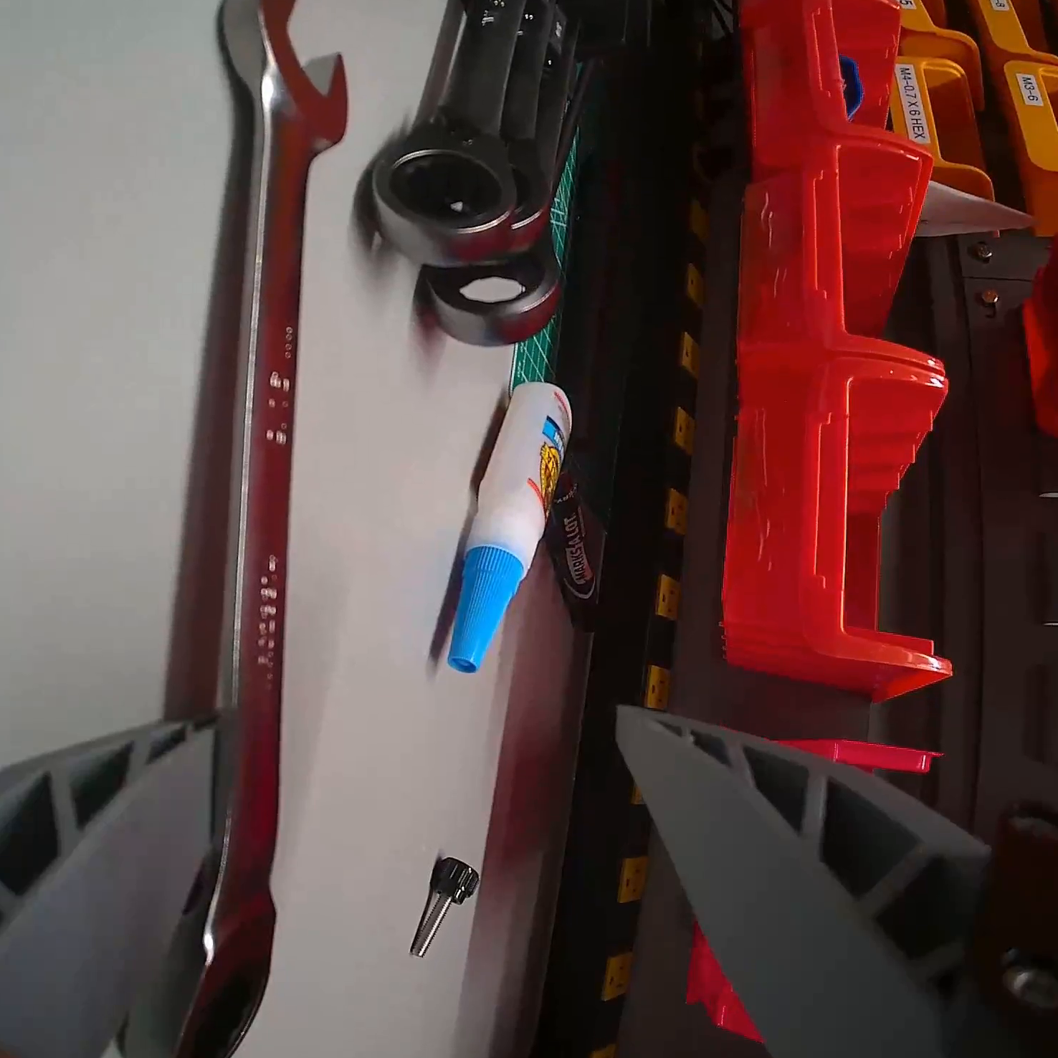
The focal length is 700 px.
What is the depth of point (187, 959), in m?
0.094
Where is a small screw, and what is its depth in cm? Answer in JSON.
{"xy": [442, 905], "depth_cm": 21.9}
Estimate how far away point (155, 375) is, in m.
0.099
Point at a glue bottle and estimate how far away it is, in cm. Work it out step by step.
Position in the image: (506, 509)
Endpoints: (472, 518), (542, 538)
Span in pixels = sqrt((542 - 472)**2 + (538 - 518)**2) = 73 px
Real span ~ 2.4 cm
Depth = focal length * real span / span in pixels = 700 * 2.4 / 73 = 23.0 cm
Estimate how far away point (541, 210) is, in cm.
16.2
